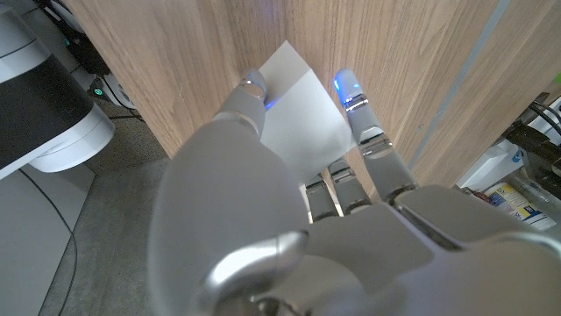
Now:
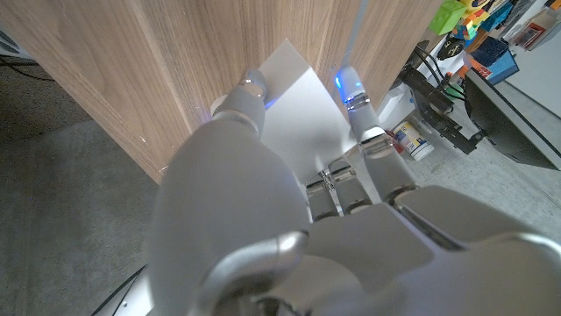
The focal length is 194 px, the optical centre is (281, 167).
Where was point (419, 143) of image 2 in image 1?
[529, 213]
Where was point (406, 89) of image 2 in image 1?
[510, 147]
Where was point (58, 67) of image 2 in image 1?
[167, 134]
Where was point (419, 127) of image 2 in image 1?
[526, 192]
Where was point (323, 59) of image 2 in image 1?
[410, 119]
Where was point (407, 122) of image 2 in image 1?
[506, 183]
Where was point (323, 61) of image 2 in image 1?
[408, 122]
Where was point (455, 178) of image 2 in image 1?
out of view
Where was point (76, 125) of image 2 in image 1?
[165, 159]
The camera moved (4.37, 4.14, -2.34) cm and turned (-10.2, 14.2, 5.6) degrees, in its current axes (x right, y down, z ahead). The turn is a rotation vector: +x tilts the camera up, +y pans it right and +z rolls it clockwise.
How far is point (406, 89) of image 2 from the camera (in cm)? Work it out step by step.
Same point in image 1: (510, 147)
Lens distortion: small, but non-square pixels can throw off triangulation
Estimated depth ≈ 69.6 cm
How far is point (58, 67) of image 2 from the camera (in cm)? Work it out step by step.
Same point in image 1: (167, 134)
Lens distortion: small, but non-square pixels can throw off triangulation
Estimated depth ≈ 21.5 cm
